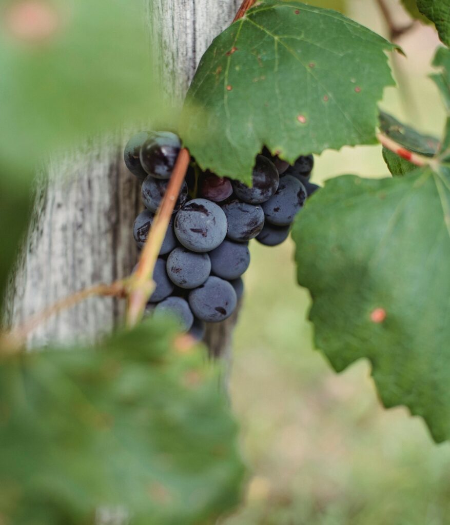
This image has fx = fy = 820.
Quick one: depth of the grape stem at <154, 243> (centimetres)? 23.5 cm
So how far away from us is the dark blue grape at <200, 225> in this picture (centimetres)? 25.7 cm
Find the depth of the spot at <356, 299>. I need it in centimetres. 25.1 cm
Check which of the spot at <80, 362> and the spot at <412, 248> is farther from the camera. the spot at <412, 248>
